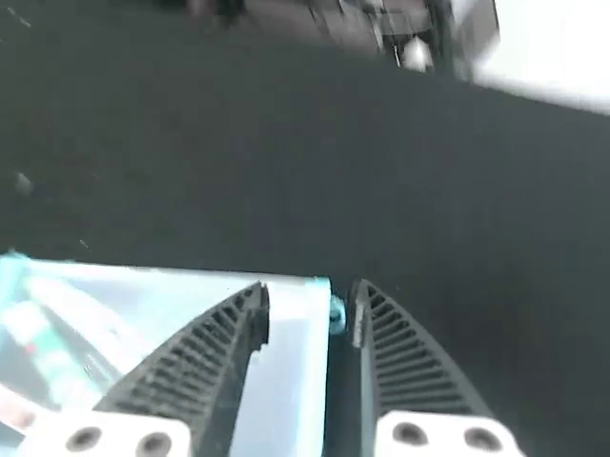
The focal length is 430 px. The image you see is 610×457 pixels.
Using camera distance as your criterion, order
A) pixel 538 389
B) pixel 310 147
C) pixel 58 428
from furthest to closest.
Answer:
pixel 310 147 > pixel 538 389 > pixel 58 428

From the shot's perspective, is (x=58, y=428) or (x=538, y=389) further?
(x=538, y=389)

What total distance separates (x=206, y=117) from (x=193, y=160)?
0.043 metres

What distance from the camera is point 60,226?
0.311 meters

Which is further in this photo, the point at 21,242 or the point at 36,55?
the point at 36,55

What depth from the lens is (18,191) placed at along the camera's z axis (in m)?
0.318

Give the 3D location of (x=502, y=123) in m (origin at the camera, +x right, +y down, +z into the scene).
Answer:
(0.185, -0.090, 0.395)

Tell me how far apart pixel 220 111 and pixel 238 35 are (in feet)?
0.291

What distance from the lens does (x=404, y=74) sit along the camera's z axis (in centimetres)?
40.7

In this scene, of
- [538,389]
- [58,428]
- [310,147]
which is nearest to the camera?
[58,428]

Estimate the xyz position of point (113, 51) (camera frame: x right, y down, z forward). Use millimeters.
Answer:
(-162, -149, 380)

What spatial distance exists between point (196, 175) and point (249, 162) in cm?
4.3

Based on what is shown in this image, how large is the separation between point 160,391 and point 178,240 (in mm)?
241

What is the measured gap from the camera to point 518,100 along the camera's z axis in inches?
16.08

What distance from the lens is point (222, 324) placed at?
112 mm

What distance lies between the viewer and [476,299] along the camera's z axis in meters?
0.324

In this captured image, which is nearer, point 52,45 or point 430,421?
point 430,421

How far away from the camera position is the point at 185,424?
7.6cm

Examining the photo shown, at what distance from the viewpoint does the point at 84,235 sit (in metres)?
0.311

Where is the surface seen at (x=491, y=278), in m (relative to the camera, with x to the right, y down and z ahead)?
(0.147, 0.043, 0.333)

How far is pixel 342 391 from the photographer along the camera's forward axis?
289 mm

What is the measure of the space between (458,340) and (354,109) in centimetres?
20.9

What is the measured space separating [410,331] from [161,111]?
1.026 ft
